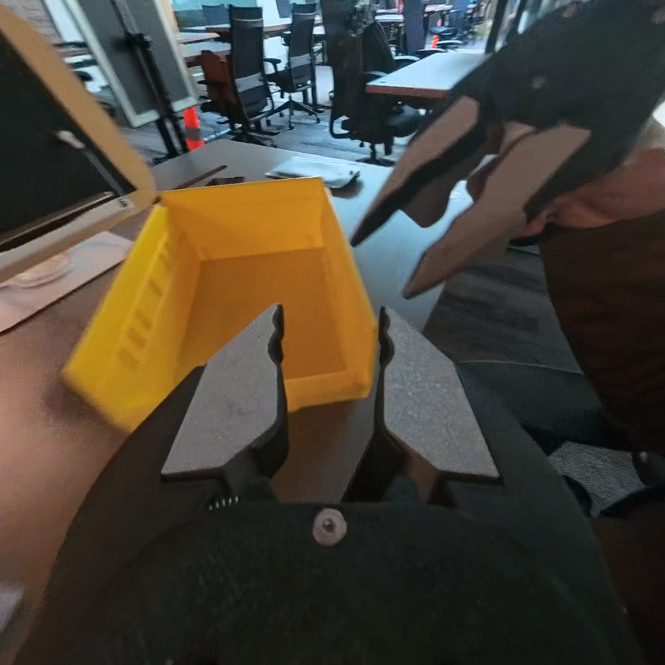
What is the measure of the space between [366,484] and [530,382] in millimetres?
255

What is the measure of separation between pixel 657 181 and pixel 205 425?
255 millimetres

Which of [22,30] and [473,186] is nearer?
[473,186]

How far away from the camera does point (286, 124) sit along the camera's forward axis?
3490 mm

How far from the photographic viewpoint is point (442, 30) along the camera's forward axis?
4.32 m

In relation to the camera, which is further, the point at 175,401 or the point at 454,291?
the point at 454,291

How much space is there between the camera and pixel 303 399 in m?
0.24

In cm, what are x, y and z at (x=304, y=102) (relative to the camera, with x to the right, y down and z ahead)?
(-38.3, -311.7, 378.5)

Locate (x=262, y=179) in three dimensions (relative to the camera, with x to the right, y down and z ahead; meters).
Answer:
(-0.156, -0.343, 0.626)

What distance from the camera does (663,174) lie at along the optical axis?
0.15m

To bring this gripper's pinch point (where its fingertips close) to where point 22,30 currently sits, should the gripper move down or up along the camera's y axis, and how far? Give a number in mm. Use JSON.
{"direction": "up", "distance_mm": 332}

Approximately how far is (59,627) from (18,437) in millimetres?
340

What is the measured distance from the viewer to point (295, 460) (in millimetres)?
241

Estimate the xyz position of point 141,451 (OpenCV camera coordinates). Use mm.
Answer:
(-45, 28, 66)

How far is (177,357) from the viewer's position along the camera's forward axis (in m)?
0.31

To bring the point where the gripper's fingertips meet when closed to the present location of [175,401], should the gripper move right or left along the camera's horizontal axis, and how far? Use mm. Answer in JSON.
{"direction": "left", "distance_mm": 45}

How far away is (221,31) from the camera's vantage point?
278.5 cm

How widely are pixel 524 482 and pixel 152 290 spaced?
334 millimetres

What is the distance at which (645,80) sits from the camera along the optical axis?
0.11m

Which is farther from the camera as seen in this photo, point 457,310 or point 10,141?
point 457,310

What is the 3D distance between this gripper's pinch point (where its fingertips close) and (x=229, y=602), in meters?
0.12

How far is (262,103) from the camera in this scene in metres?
2.54

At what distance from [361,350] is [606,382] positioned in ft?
0.79

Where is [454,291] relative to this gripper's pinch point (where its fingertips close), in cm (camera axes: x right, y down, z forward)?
(64.1, -20.2, 131.7)

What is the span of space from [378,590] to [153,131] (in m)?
4.78

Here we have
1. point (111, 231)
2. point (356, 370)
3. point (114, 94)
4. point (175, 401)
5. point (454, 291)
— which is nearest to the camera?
point (175, 401)

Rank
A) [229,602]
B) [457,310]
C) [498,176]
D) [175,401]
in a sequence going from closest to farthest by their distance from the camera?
[229,602], [175,401], [498,176], [457,310]
